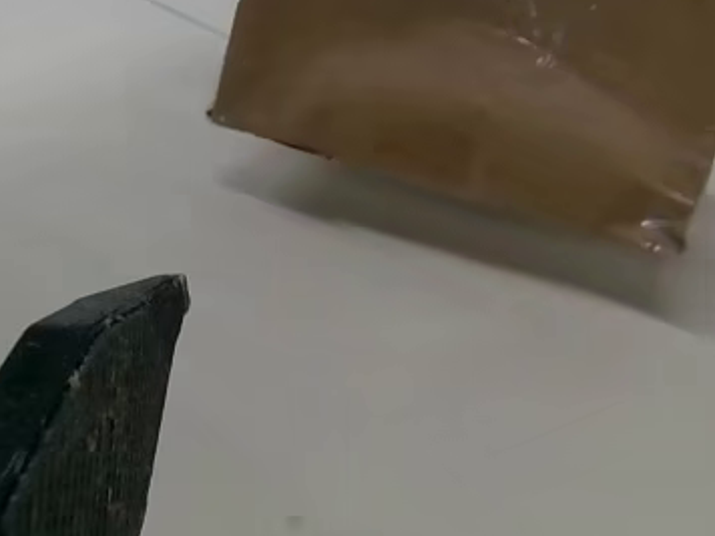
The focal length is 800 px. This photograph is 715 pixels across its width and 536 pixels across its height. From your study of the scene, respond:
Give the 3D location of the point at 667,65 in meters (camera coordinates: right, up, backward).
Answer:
(0.112, 0.073, -0.277)

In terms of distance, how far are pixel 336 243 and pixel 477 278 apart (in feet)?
0.195

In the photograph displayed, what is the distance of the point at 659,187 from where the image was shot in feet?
0.931

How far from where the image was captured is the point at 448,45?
11.49 inches

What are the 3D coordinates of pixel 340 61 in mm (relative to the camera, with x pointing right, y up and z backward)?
(-7, 80, -301)

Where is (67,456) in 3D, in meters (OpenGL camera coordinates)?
(-0.025, -0.016, -0.068)

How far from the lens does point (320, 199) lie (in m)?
0.347

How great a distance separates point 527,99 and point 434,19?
0.046 meters

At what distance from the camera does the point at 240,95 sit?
0.312 metres

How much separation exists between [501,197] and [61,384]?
0.245m

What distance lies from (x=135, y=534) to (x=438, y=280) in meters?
0.238

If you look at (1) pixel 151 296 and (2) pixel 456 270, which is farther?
(2) pixel 456 270

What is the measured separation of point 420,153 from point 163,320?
0.706 ft

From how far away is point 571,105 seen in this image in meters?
0.285

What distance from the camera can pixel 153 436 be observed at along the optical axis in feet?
0.310

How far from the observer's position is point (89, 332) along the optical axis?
0.077 meters

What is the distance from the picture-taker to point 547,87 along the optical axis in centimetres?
28.6

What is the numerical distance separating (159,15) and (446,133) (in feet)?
0.875

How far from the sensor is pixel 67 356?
7.3 centimetres
